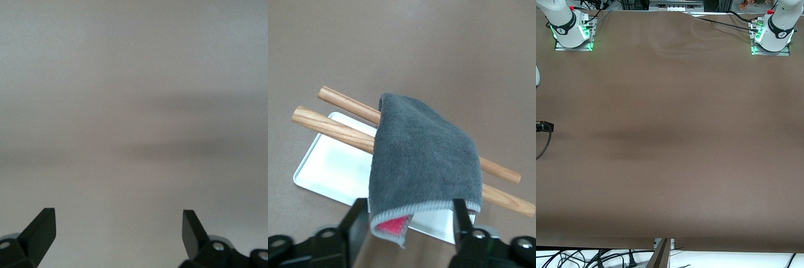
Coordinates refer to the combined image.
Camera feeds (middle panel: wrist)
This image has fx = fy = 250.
How far does the towel at pixel (x=424, y=159) sit to either side of the jaws?
From here, 9 mm right.

Is the gripper going to be short of the towel at pixel (x=424, y=159) even after moving 20 mm in the direction it points? Answer yes or no.
yes

By how much should the gripper move forward to bring its tips level with the rods at pixel (x=341, y=129)?
Around 52 mm to go.

For alignment with the rods at pixel (x=341, y=129), how much vertical motion in the tool frame does the gripper need?
Around 47 mm up, I think.

How far above or below the gripper's pointing line is the towel at pixel (x=424, y=159) in the wrist camera image?
It's 25 mm up.

